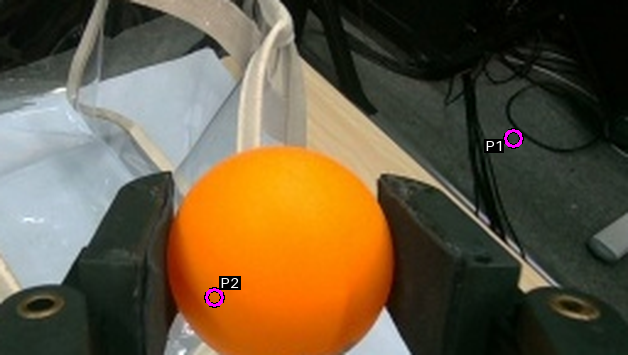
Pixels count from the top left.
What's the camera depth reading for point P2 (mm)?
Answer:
Approx. 81 mm.
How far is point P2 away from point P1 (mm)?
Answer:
Approx. 1580 mm.
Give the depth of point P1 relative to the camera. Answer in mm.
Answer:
Approx. 1556 mm.
